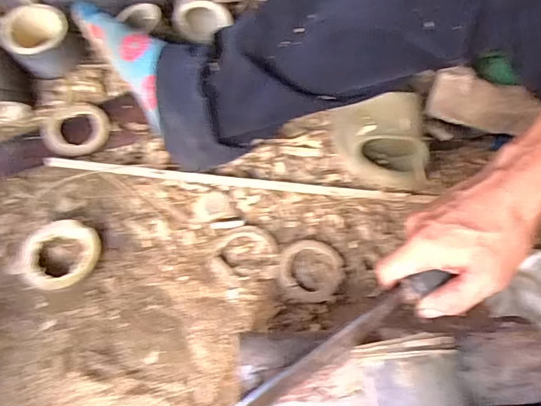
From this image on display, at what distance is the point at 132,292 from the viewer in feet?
1.465

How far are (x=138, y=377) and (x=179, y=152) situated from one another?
0.238 m

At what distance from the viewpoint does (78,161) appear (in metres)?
0.490

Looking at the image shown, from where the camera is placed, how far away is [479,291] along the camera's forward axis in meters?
0.303

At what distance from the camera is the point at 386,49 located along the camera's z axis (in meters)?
0.433

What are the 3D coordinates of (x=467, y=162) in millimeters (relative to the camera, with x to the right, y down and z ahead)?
(248, -50, 545)

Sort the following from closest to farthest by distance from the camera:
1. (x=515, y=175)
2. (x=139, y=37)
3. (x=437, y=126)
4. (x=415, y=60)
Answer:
1. (x=515, y=175)
2. (x=415, y=60)
3. (x=139, y=37)
4. (x=437, y=126)

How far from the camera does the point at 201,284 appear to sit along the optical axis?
1.470 ft

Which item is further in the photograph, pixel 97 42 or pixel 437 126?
pixel 437 126

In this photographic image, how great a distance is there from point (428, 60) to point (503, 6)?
0.076 meters

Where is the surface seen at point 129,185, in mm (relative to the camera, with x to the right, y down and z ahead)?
(-162, -20, 498)

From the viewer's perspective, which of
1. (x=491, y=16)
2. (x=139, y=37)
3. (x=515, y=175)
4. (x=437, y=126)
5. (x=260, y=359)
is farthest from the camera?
(x=437, y=126)

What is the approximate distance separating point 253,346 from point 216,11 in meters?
0.430

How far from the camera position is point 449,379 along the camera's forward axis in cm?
30.1

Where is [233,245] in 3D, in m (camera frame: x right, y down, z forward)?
(-0.040, 0.047, 0.477)

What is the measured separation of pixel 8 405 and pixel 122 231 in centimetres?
18.7

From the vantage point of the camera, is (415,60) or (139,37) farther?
(139,37)

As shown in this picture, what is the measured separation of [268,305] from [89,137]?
29.0 cm

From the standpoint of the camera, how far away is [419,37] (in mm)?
421

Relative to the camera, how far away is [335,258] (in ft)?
1.519

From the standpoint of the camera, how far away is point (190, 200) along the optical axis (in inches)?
19.58

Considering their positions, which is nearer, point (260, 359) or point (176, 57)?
point (260, 359)

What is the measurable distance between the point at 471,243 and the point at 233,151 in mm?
281
